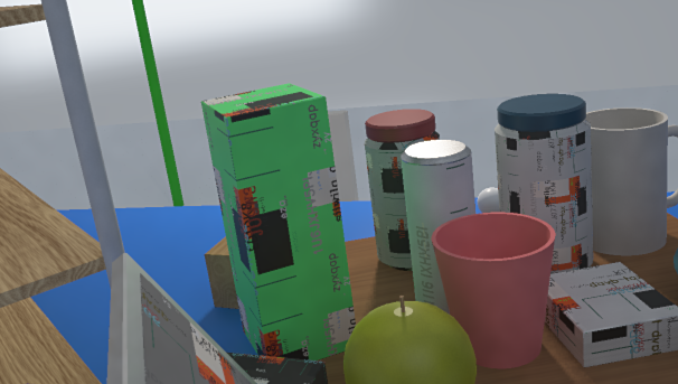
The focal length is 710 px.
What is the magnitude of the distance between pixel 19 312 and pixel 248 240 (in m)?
0.299

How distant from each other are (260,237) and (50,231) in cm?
13.6

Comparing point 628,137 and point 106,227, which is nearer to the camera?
point 106,227

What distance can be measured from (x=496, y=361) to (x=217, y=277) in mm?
250

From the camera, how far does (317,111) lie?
480 mm

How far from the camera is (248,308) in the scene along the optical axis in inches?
21.16

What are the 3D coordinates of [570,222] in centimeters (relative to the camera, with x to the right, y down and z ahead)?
(18.6, 2.4, 58.4)

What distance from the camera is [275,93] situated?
0.511m

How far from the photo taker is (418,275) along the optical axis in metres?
0.564

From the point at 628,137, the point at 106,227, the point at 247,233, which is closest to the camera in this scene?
the point at 106,227

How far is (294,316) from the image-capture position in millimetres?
515

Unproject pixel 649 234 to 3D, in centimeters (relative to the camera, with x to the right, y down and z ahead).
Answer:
(26.8, 3.6, 62.7)

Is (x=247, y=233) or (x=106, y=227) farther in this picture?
(x=247, y=233)

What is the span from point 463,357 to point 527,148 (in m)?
0.210

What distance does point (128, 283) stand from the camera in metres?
0.272

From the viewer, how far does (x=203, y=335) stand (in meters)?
0.311

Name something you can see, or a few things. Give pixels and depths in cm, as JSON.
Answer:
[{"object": "cup", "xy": [497, 287], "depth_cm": 46.7}, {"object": "box", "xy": [612, 316], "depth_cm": 49.3}, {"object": "ball", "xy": [489, 200], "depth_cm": 73.4}]

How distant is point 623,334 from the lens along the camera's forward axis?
484 millimetres
